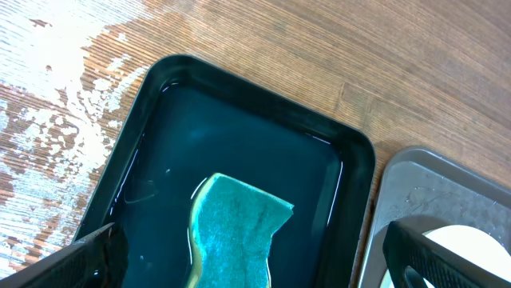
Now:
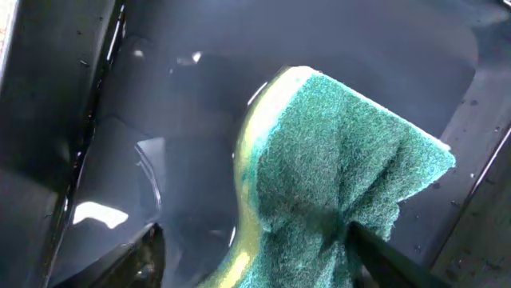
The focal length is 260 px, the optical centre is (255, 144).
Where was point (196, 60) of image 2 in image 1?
[171, 171]
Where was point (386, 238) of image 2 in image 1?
[267, 255]
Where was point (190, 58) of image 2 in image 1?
[168, 170]
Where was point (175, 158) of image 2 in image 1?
[158, 221]
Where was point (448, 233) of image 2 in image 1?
[319, 258]
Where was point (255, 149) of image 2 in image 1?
[197, 212]
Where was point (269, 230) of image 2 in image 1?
[207, 249]
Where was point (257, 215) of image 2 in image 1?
[201, 242]
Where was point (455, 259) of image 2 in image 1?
[323, 272]
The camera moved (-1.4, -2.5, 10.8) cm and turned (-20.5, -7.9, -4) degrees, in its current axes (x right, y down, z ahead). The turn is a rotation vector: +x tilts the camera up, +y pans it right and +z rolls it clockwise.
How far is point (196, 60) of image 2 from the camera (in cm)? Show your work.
Match in image 1: (171, 171)
Lens distortion: small
Without the rotation = (171, 171) rotated by (20.5, 7.9, 4) degrees = (209, 72)
Shift in x = 209 − 196 = 13 px
Pixels from centre = 209 − 255 = -46 px
Depth = (focal length × move right − pixels from centre × move ahead) ÷ shift = (260 × (-1.4) − (-46) × 10.8) ÷ 13 = (-364 − (-496.8)) ÷ 13 = 132.8 ÷ 13 = 10.2 cm
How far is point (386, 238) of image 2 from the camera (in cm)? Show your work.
Match in image 1: (267, 255)
Lens distortion: small
Without the rotation = (267, 255) rotated by (20.5, 7.9, 4) degrees = (297, 158)
Shift in x = 297 − 386 = -89 px
Pixels from centre = 297 − 255 = 42 px
Depth = (focal length × move right − pixels from centre × move ahead) ÷ shift = (260 × (-1.4) − 42 × 10.8) ÷ (-89) = (-364 − 453.6) ÷ (-89) = -817.6 ÷ (-89) = 9.2 cm
